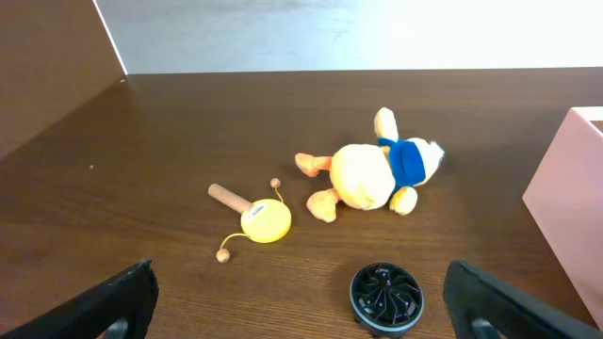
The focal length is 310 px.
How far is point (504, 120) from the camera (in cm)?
42.0
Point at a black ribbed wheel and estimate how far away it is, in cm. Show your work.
Position in the image: (386, 295)
Edge pixels: (361, 322), (410, 276)
Apparent size = sqrt((410 - 361)**2 + (322 - 276)**2) = 67 px
Actual size ~ 5.1 cm
Distance = focal length * actual size / apparent size = 310 * 5.1 / 67 = 23.6 cm
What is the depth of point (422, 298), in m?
0.22
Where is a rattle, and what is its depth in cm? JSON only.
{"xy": [265, 215], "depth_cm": 30.8}
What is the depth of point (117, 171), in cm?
40.8
